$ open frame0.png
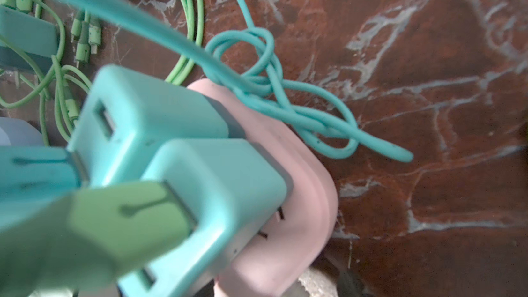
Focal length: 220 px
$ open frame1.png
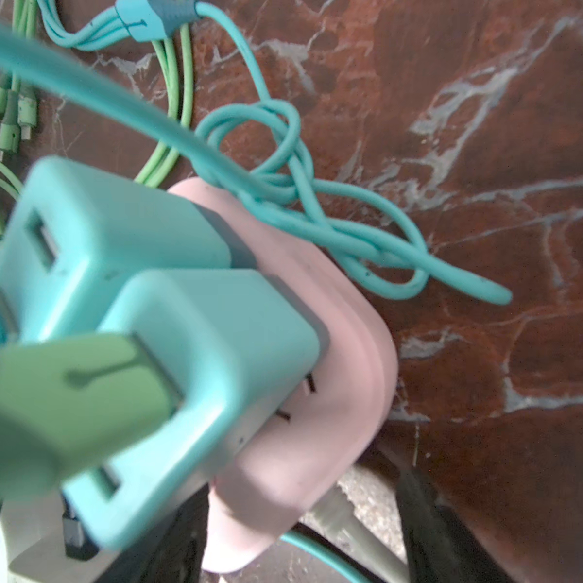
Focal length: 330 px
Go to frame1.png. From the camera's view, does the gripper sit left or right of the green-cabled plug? right
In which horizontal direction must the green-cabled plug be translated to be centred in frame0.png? right
